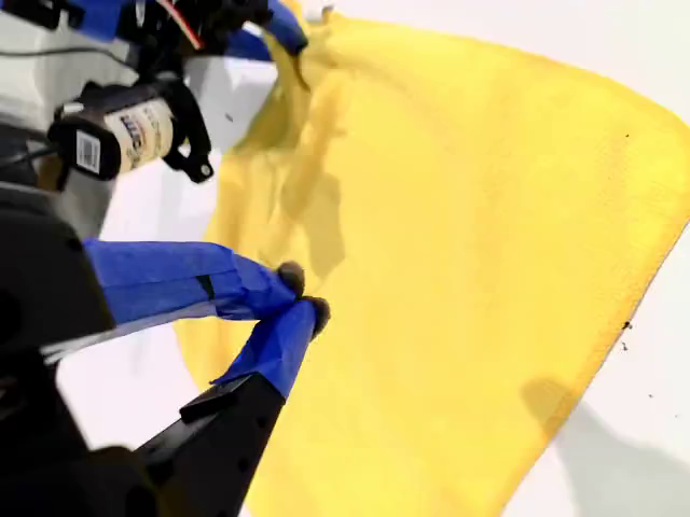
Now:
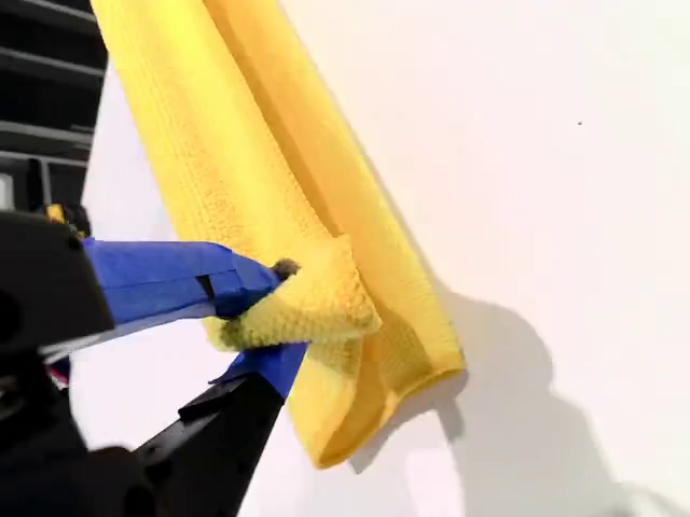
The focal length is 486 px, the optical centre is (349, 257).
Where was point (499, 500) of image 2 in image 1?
out of view
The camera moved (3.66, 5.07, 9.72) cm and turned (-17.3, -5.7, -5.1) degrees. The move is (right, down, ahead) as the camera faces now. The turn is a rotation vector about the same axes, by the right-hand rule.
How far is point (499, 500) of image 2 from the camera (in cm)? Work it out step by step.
Same point in image 1: out of view, so can't triangulate
Depth by eye: about 15.3 cm
